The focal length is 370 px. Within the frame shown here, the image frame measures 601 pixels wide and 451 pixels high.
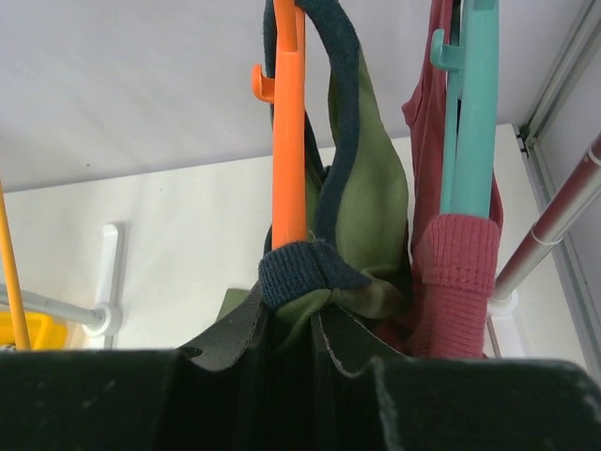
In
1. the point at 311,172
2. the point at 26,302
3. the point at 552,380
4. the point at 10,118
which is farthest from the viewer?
the point at 10,118

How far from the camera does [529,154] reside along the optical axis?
2.039 feet

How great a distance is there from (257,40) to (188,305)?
42.7 cm

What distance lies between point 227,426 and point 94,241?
0.775 metres

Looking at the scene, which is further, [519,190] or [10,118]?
[10,118]

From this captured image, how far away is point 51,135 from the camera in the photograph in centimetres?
66.9

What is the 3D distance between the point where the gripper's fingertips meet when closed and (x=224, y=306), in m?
0.486

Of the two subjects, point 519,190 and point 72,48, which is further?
point 519,190

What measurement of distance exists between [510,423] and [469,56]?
0.123 meters

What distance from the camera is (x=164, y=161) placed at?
74.2cm

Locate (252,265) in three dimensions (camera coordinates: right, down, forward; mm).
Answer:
(-82, 63, 629)

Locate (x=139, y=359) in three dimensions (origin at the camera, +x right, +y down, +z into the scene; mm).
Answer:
(-15, 12, 34)

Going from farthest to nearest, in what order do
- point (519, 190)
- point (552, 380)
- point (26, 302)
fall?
point (519, 190), point (26, 302), point (552, 380)

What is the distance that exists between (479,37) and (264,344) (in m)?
0.118

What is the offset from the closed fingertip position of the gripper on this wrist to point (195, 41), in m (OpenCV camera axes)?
(-0.139, -0.274, 0.347)

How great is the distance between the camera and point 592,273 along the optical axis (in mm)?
496

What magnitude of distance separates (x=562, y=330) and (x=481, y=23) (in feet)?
1.703

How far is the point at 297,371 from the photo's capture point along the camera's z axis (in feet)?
0.342

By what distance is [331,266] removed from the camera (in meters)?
0.109

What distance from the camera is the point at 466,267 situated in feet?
0.398

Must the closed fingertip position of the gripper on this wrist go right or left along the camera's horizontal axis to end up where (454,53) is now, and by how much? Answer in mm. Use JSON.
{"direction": "right", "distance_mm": 60}

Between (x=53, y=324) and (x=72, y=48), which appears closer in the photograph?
(x=72, y=48)

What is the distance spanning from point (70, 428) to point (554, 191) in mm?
706

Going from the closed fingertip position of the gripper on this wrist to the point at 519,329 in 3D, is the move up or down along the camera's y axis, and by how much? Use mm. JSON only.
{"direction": "down", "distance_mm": 117}

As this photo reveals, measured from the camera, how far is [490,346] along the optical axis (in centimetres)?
50.4

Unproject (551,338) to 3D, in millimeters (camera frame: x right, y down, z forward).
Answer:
(340, 149, 492)

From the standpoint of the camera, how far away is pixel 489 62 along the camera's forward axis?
4.70 inches
